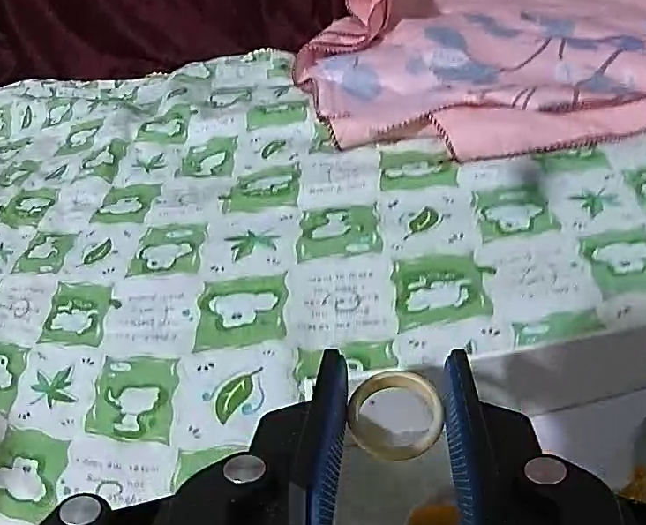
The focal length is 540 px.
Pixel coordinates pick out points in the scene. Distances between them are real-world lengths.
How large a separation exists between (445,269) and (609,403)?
10.2 cm

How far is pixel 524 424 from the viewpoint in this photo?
9.0 centimetres

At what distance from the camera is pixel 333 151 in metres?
0.34

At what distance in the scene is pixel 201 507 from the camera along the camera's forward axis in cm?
7.4

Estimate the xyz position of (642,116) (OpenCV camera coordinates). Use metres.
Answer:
(0.217, -0.100, 0.317)

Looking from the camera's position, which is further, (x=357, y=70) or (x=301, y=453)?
(x=357, y=70)

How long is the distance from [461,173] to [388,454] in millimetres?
217

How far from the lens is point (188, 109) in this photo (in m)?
0.41

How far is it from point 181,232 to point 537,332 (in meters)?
0.20

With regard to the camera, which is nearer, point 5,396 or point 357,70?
point 5,396

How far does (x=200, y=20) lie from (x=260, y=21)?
6.1cm

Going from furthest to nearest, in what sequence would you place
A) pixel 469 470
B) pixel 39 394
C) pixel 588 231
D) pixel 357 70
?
pixel 357 70, pixel 588 231, pixel 39 394, pixel 469 470

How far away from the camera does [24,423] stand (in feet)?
0.72

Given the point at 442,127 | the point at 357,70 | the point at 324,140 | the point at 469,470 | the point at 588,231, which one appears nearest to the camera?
the point at 469,470

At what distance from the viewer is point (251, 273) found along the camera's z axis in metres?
0.27

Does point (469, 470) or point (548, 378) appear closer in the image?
point (469, 470)

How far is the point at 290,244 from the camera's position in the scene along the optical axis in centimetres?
28.3

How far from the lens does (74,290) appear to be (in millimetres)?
283

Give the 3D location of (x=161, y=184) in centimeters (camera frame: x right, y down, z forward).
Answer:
(-10.9, -5.0, 34.9)

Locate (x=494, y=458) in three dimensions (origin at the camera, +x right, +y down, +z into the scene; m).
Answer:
(0.028, 0.033, 0.083)

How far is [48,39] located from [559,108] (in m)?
0.50

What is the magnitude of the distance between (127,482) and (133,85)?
0.39 m

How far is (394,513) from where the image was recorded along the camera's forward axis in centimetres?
17.3
